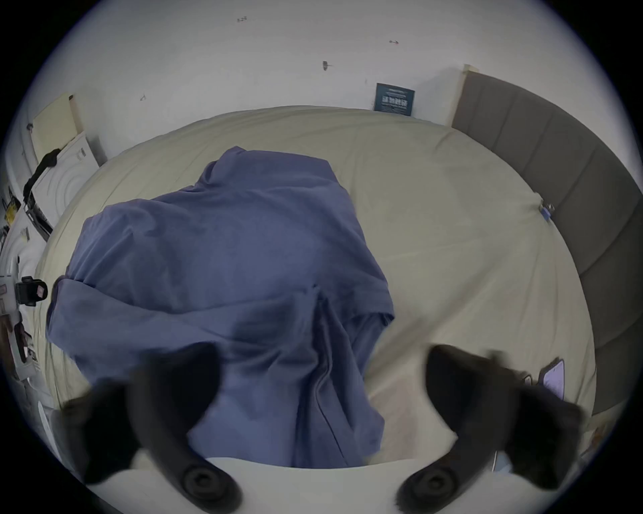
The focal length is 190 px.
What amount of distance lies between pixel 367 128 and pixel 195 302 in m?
0.500

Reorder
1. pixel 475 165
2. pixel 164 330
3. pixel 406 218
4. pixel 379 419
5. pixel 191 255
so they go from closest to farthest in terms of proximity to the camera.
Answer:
1. pixel 379 419
2. pixel 164 330
3. pixel 191 255
4. pixel 406 218
5. pixel 475 165

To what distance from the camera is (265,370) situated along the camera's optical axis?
0.123 metres

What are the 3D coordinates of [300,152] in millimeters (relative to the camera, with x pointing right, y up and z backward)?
(-37, 189, -307)

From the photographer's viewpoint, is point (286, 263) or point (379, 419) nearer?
point (379, 419)

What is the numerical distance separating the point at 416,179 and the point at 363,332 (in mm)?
249

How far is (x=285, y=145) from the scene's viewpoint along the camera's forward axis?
0.328 m

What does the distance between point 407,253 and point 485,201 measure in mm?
214

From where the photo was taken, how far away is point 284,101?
25.55 inches

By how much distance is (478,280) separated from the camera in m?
0.164

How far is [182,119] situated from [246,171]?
3.150 ft

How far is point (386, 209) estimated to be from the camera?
22.0cm

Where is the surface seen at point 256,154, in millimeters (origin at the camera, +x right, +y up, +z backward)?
(-90, 142, -228)

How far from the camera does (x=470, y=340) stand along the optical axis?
13.3cm

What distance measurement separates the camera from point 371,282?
6.21 inches

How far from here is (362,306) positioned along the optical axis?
0.150m

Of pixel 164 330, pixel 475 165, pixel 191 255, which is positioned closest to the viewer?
pixel 164 330

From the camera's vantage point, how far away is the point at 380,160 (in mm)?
292

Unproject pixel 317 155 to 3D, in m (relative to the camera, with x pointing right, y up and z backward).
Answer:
(-0.006, 0.174, -0.297)

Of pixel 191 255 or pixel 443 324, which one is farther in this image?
pixel 191 255

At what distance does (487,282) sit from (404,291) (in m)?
0.112

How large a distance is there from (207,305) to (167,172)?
0.369 m

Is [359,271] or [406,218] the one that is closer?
[359,271]
